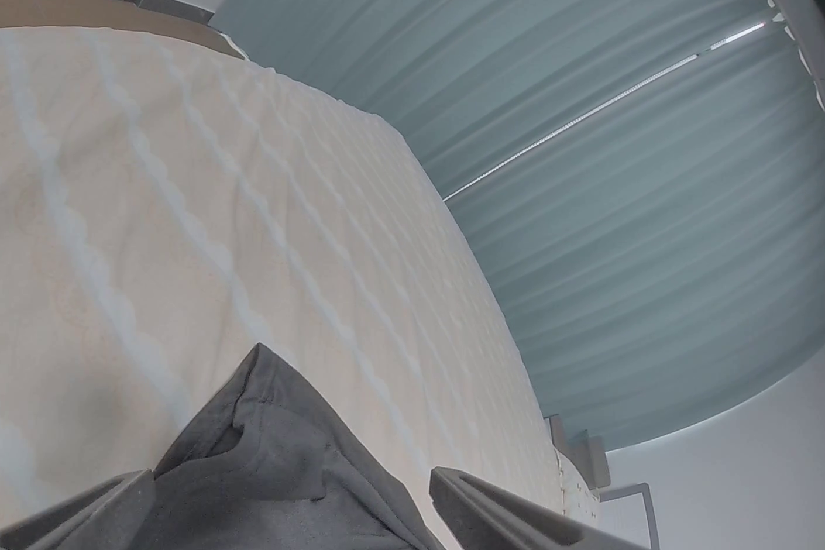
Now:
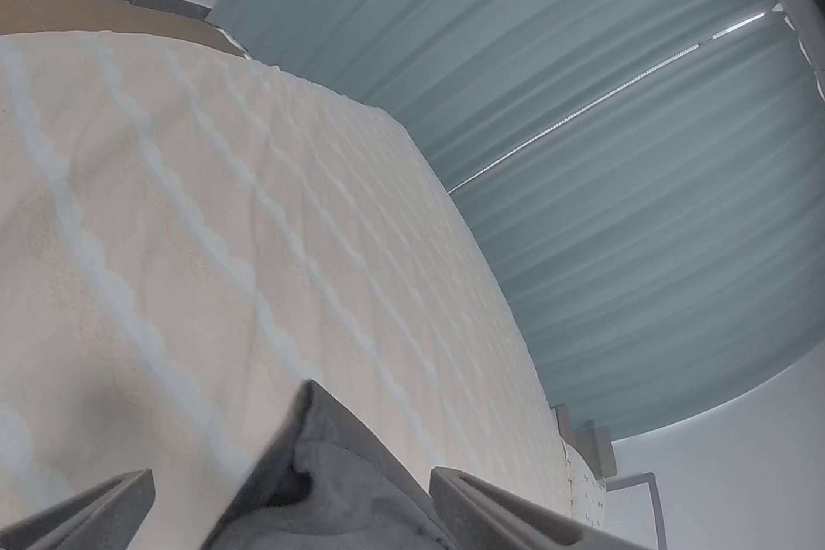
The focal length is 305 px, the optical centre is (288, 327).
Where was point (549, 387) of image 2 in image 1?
[543, 397]
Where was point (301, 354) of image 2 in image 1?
[275, 337]
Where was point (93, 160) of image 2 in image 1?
[82, 145]
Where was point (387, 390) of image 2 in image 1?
[367, 382]
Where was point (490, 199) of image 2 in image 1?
[485, 208]
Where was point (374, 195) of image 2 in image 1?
[364, 194]
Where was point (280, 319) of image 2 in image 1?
[256, 303]
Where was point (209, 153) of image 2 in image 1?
[196, 144]
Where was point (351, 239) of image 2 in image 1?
[336, 234]
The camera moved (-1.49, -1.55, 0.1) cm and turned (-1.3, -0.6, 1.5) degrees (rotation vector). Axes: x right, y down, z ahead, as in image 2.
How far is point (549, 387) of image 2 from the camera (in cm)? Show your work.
In image 1: (543, 397)
Lens distortion: too large to triangulate
Depth by eye: about 130.7 cm
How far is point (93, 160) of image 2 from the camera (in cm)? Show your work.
In image 1: (82, 145)
Lens distortion: too large to triangulate
Depth by eye: about 15.3 cm
